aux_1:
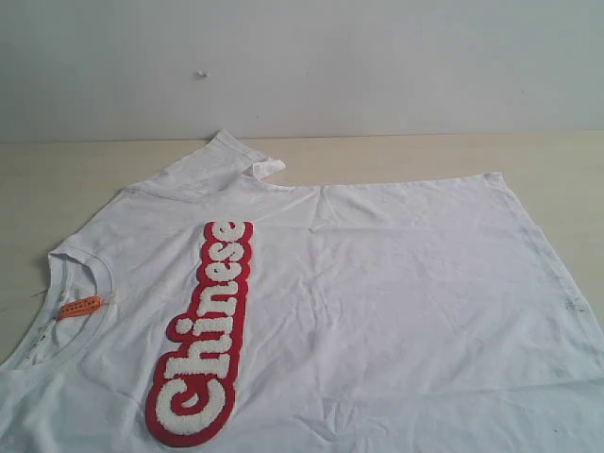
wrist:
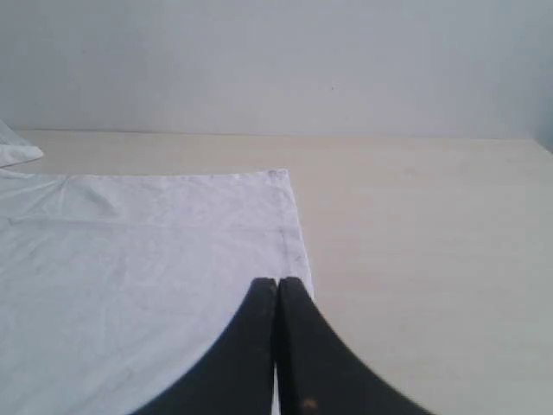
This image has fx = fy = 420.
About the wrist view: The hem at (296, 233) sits 45.6 centimeters from the camera.
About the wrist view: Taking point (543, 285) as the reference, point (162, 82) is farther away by 24.6 centimeters.
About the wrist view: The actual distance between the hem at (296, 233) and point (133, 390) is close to 21.9 centimeters.
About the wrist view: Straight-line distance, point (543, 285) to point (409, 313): 14.0 centimeters.
